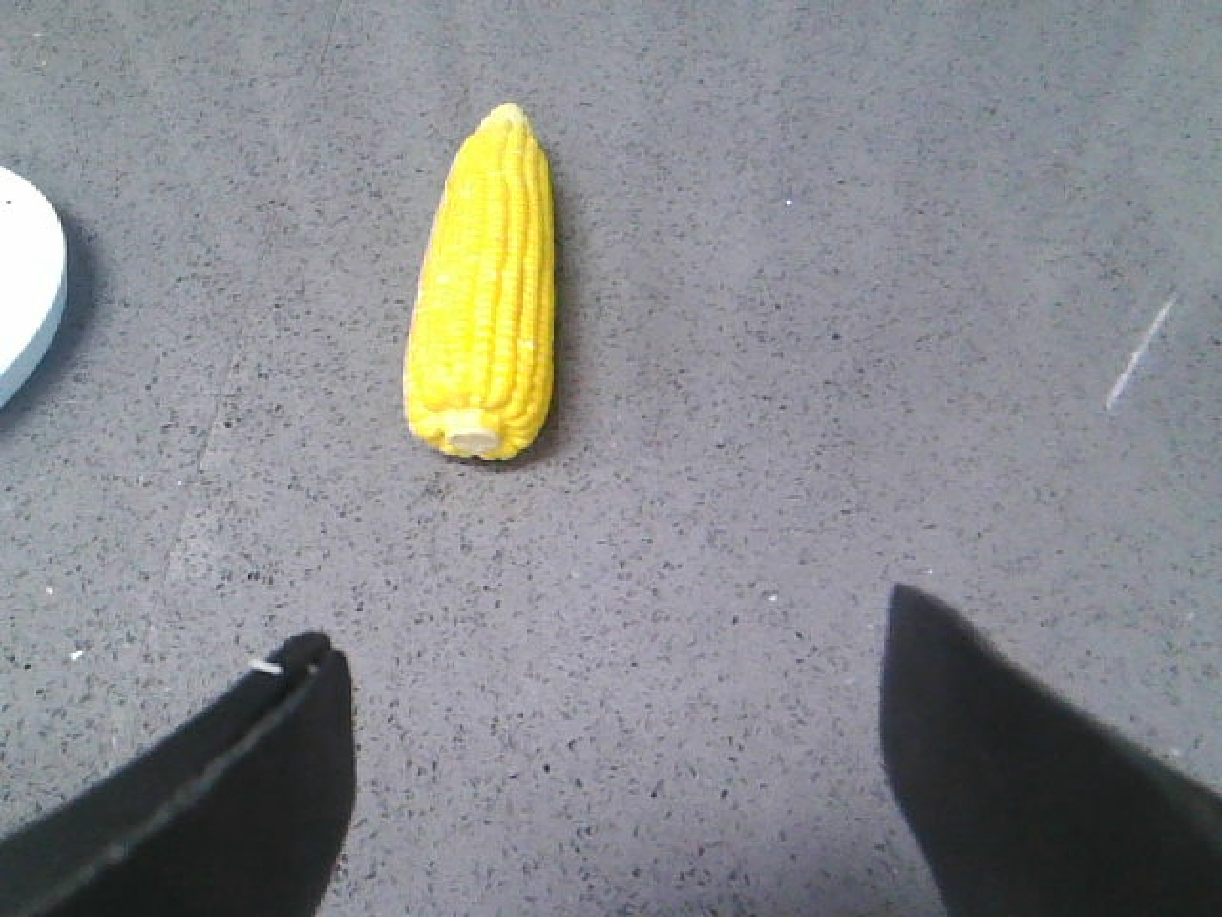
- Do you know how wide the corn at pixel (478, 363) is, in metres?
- 0.048m
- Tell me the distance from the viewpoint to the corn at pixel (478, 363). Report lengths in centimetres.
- 31.2cm
